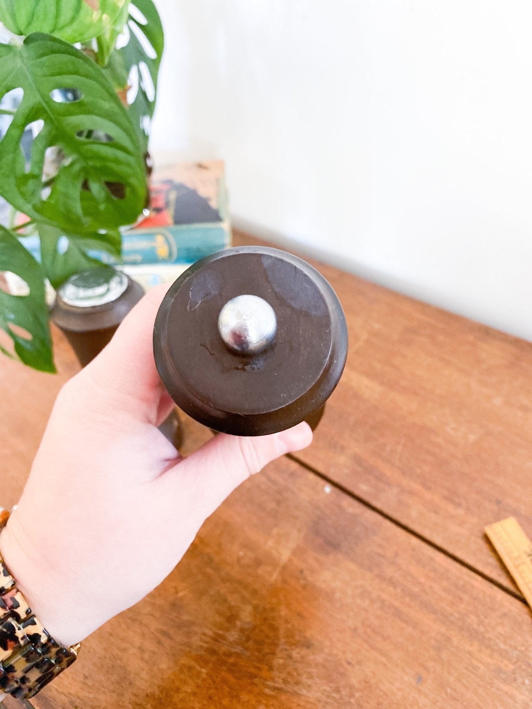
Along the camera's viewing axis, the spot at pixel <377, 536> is 0.27m out.
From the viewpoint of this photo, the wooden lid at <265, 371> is 0.18m away.
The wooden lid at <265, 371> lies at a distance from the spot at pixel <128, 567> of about 0.09m.
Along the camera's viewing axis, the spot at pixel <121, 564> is 0.21m out.
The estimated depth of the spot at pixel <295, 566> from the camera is 0.26m.
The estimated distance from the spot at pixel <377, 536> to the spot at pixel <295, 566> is 0.04m.
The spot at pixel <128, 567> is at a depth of 0.21m.
